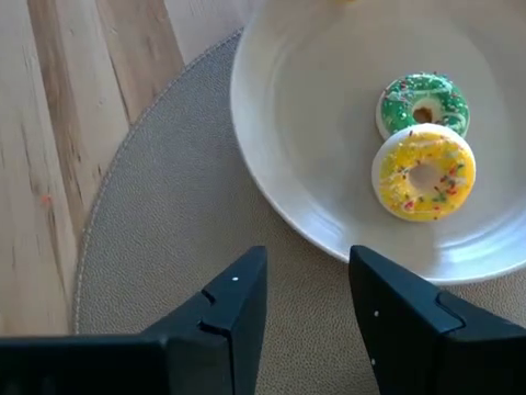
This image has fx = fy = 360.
Input: To push the yellow-iced donut at (423,169) off the nearer of the photo's left and right edges, which side of it do I poke, left or right?
Output: left
Input: Suppose the image is cut in two down the middle and only the left piece is saved. Is the green donut at (421,99) in the saved piece?
Output: no
Input: If something struck the yellow-iced donut at (423,169) on its right as seen in the photo, would the yellow-iced donut at (423,169) move toward the edge or the middle of the frame?
Output: the middle
